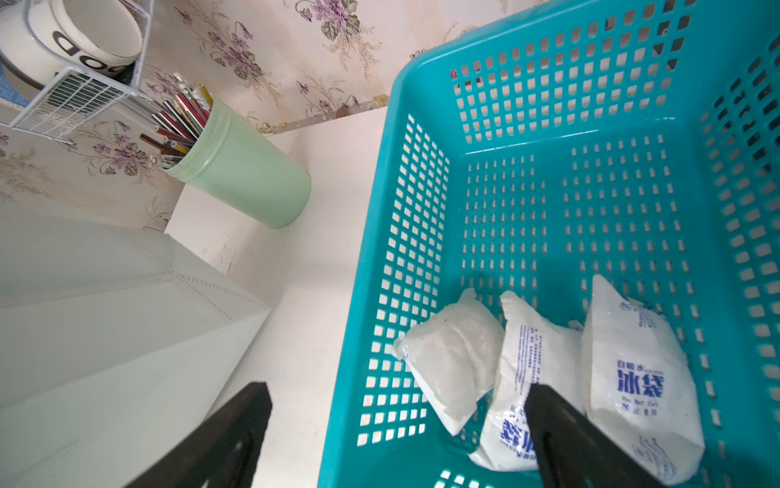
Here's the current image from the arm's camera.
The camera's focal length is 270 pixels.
Q1. Within the camera frame, is the blue basket near (581,151) situated up or down from the bag near (638,382)?
A1. up

Q2. which side of the image does the bag near (638,382) need to move toward to line up with the gripper?
A2. left

Q3. Relative to where the blue basket near (581,151) is, is the bag near (638,382) closer to the lens or farther from it?
A3. closer

Q4. To be horizontally centred in the wrist-camera photo, does the blue basket near (581,151) need to move right or left?
A4. left

